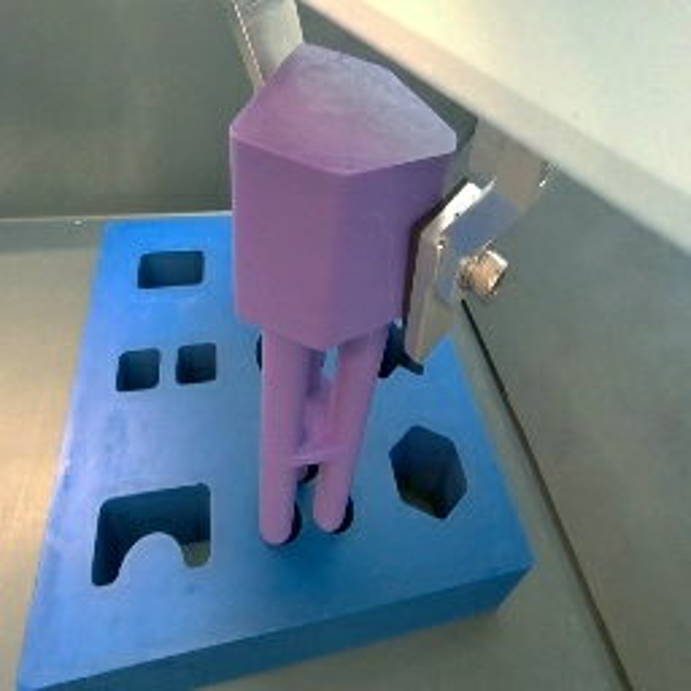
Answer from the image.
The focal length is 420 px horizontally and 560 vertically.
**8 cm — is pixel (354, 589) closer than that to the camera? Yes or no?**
no

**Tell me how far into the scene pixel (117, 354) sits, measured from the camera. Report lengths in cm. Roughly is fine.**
25 cm

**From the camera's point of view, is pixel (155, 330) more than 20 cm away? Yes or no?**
yes

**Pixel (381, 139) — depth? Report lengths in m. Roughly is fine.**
0.11 m

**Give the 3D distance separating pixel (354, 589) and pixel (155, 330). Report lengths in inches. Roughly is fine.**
6 in

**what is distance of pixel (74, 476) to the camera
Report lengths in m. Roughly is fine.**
0.20 m

